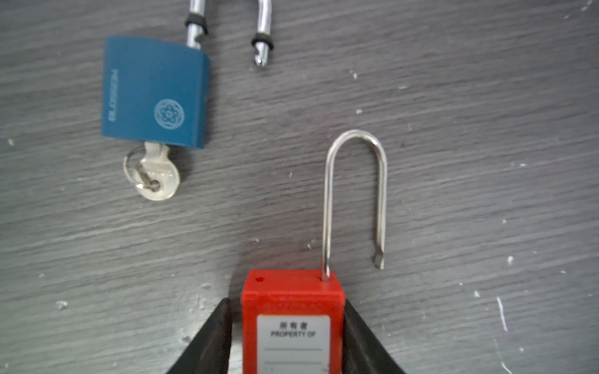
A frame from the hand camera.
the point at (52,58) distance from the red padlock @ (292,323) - 6 in
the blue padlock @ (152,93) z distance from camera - 3 in
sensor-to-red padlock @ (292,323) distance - 3 in
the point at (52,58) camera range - 4 in
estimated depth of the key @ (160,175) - 3 in
